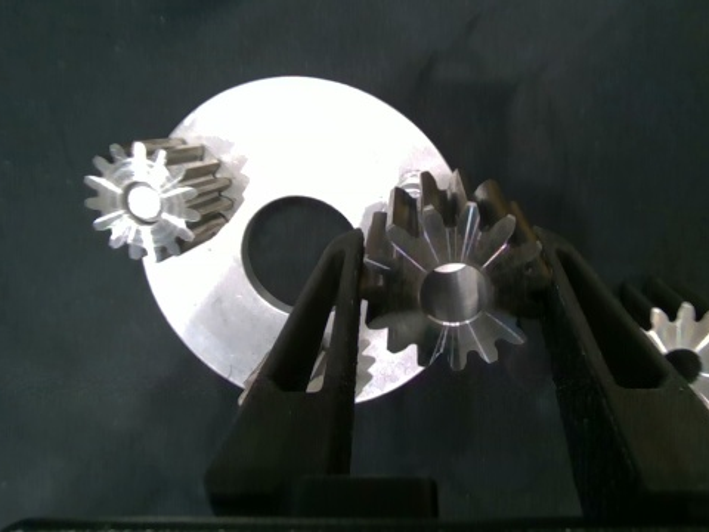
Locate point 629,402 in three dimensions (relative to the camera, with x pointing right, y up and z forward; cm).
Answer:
(4.3, -2.1, 7.0)

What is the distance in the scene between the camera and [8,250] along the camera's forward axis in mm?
231

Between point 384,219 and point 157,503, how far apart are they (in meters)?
0.224

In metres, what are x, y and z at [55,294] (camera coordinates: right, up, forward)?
(-0.136, -0.013, 0.233)

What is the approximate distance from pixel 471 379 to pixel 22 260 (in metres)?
0.209

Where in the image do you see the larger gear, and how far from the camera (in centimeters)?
(449, 281), 10.0 centimeters

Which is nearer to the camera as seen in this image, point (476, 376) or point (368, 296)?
point (368, 296)

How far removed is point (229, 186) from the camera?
0.191 metres

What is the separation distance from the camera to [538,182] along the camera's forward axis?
0.177 m

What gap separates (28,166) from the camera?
216 mm

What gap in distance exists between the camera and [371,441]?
8.82 inches

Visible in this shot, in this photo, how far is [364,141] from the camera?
0.587 ft

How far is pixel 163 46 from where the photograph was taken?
0.191 meters

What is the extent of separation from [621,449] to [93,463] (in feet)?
0.881

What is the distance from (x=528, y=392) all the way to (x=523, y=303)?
120 mm

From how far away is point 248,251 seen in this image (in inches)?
8.14

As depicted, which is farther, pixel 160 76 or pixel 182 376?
pixel 182 376
